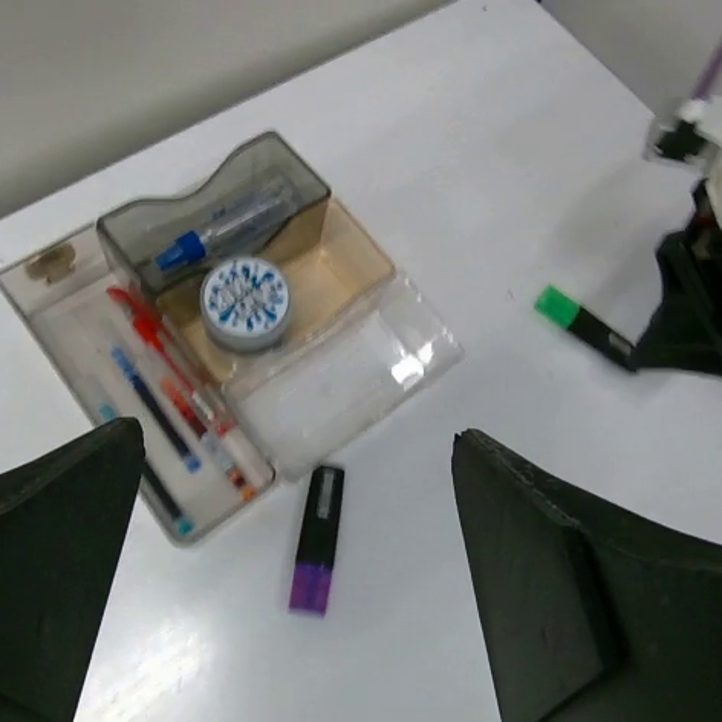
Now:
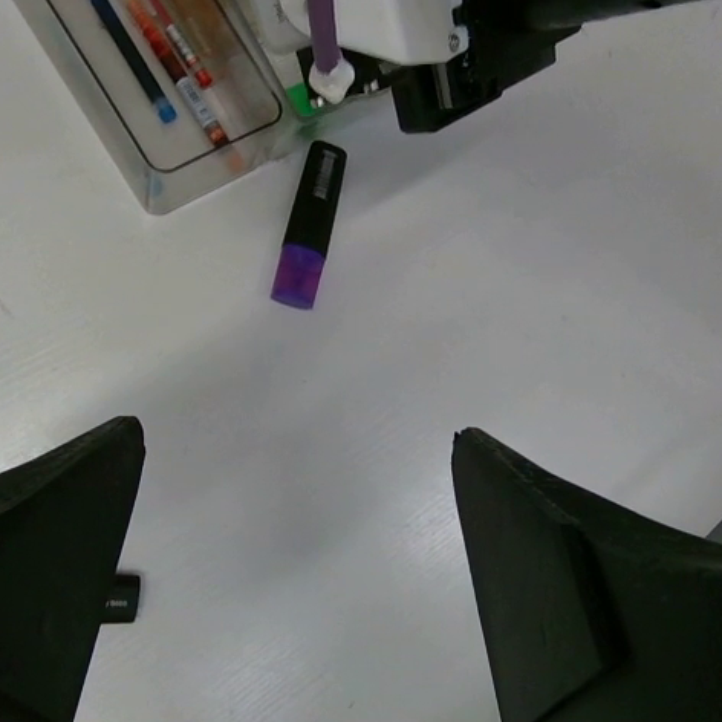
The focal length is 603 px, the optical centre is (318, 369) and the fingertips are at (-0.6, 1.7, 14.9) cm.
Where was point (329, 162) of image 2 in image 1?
[329, 484]
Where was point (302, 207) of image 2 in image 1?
[309, 526]
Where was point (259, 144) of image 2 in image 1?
[271, 473]
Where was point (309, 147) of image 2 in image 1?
[312, 472]
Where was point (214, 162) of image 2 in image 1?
[235, 498]
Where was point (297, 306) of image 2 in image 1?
[311, 616]
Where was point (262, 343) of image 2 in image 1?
[283, 647]
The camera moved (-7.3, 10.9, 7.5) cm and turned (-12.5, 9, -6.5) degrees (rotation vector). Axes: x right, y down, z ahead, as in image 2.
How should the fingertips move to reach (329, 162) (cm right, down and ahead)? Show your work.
In image 1: (329, 484)
Lens distortion: small
Without the rotation = (329, 484) rotated by (12.5, -9, 6.5) degrees = (229, 347)
Disparity in y = 347 - 162 = 185 px
Pixels from centre = 347 - 369 = -22 px
Depth = (focal length * move down - pixels from centre * move ahead) / disparity = (603 * 10.9 - (-22) * 7.5) / 185 = (6572.7 - (-165)) / 185 = 6737.7 / 185 = 36.4 cm
Right of the camera = (x - centre x) * depth / focal length = (329 - 318) * 36.4 / 603 = 0.7 cm
Down from the camera = (y - centre y) * depth / focal length = (162 - 369) * 36.4 / 603 = -12.5 cm
From the fingertips = (right, down, depth) - fingertips = (0.7, -12.5, 36.4) - (-0.6, 1.7, 14.9) = (1.3, -14.2, 21.5) cm
Would the fingertips close on that exact spot? no
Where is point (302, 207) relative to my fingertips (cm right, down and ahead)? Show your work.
In image 1: (309, 526)
Lens distortion: small
Without the rotation = (309, 526) rotated by (12.5, -9, 6.5) degrees = (205, 385)
Disparity in y = 385 - 207 = 178 px
Pixels from centre = 385 - 369 = 16 px
Depth = (focal length * move down - pixels from centre * move ahead) / disparity = (603 * 10.9 - 16 * 7.5) / 178 = (6572.7 - 120) / 178 = 6452.7 / 178 = 36.3 cm
Right of the camera = (x - centre x) * depth / focal length = (302 - 318) * 36.3 / 603 = -1.0 cm
Down from the camera = (y - centre y) * depth / focal length = (207 - 369) * 36.3 / 603 = -9.8 cm
From the fingertips = (right, down, depth) - fingertips = (-1.0, -9.8, 36.3) - (-0.6, 1.7, 14.9) = (-0.4, -11.5, 21.4) cm
Would the fingertips close on that exact spot? no
